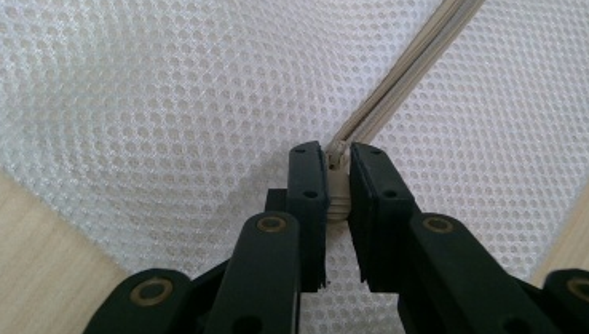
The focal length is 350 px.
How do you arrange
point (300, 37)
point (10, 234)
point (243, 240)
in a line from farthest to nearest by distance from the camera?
point (300, 37) → point (10, 234) → point (243, 240)

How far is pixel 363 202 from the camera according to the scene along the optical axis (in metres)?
0.084

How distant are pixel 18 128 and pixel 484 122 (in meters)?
0.159

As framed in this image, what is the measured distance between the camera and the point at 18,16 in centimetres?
11.0

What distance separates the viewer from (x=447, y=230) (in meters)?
0.070

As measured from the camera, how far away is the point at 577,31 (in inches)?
5.78

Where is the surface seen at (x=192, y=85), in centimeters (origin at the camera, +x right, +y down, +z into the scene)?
(-3.4, -2.7, 11.6)

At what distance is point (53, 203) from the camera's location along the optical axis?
105 mm

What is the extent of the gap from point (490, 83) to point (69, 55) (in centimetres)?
15.2

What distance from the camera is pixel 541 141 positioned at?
136 millimetres

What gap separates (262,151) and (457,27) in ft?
0.307

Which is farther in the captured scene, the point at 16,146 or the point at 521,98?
the point at 521,98

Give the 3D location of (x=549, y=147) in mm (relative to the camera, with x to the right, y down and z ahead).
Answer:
(104, -8, 136)

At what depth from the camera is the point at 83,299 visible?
10.2 cm

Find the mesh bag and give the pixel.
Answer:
(171, 101)

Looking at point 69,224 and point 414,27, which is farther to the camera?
point 414,27

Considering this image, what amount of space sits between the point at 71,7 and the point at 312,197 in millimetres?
101

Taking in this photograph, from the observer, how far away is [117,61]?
0.113 meters
